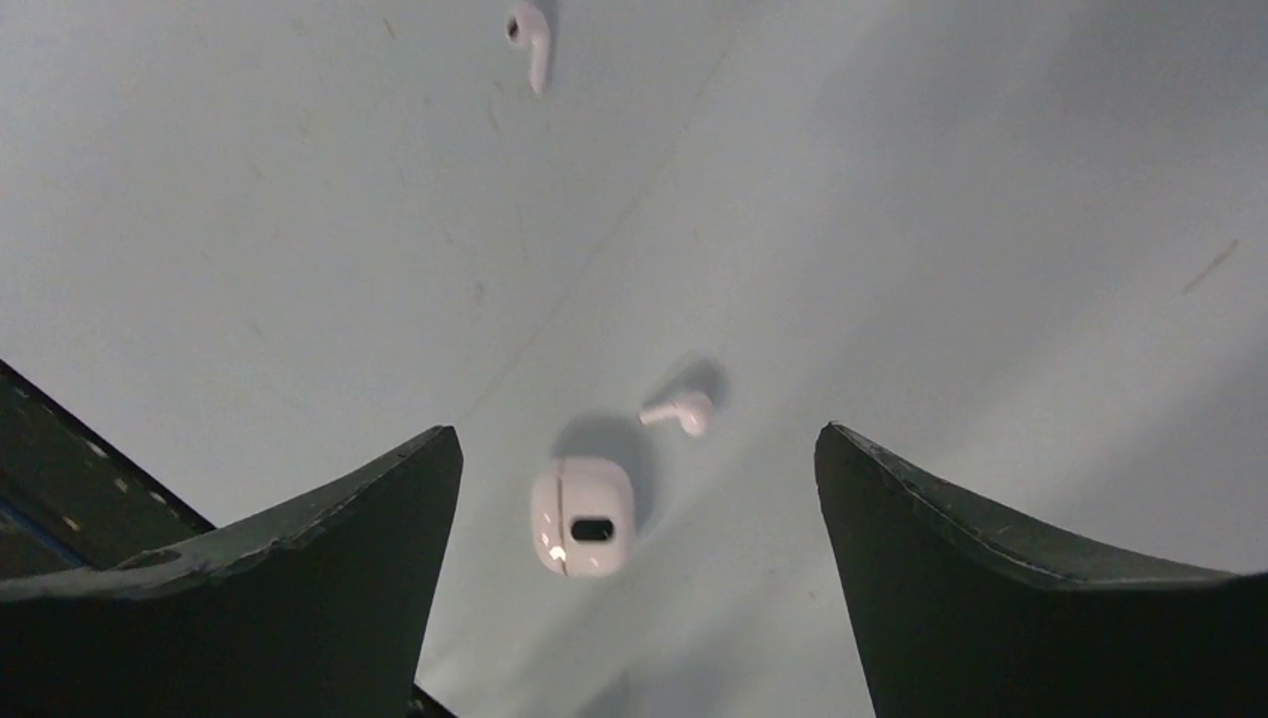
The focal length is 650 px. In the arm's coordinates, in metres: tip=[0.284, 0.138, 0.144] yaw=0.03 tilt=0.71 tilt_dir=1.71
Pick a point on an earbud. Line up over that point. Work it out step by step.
Earbud: at (688, 407)
Spot straight below the gripper: (665, 347)
Gap right in the image ≈ 0.010 m
Gap up in the image ≈ -0.024 m
Image right, in the arm's axes = (cos(yaw), sin(yaw)) = (cos(0.03), sin(0.03)) = (1.000, 0.030)
Image up, in the arm's axes = (-sin(yaw), cos(yaw)) = (-0.030, 1.000)
Move = gap right · image right + gap up · image up = 0.010 · (1.000, 0.030) + (-0.024) · (-0.030, 1.000) = (0.011, -0.024) m
New position = tip + move = (0.284, 0.138) + (0.011, -0.024) = (0.295, 0.114) m
Distance to move = √(0.011² + (-0.024)²) = 0.026 m
Lined up before moving (within 0.02 m)? 0.026 ≥ 0.02, so no
